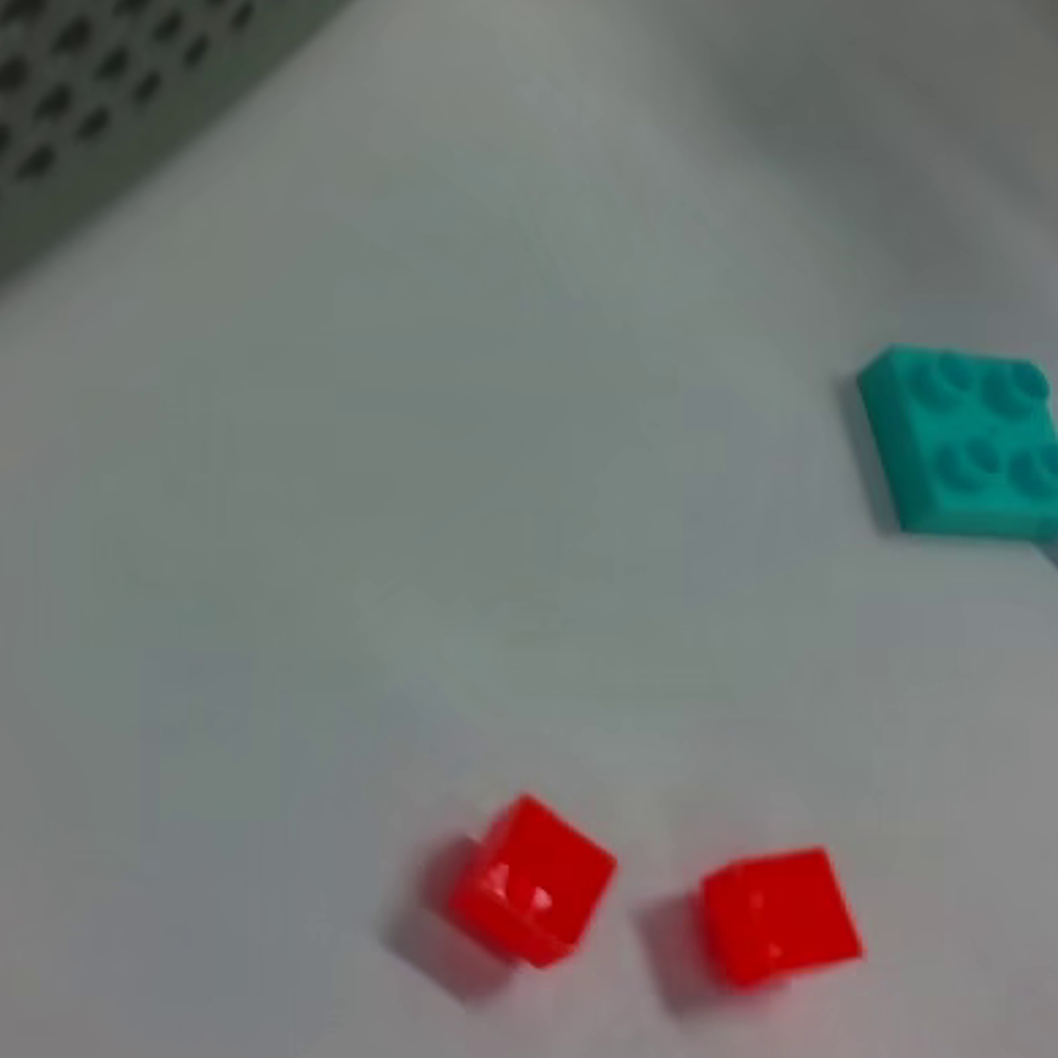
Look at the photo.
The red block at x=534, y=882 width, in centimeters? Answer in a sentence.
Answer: The real-world width of the red block at x=534, y=882 is close to 1.8 cm.
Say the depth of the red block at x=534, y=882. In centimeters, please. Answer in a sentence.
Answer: Along the camera's viewing axis, the red block at x=534, y=882 is 21.3 cm out.
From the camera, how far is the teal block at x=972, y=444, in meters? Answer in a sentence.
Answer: The teal block at x=972, y=444 is at a depth of 0.277 m.
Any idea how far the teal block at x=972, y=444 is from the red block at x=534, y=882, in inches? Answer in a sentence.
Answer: Taking depth into account, the teal block at x=972, y=444 and the red block at x=534, y=882 are 4.8 in apart.
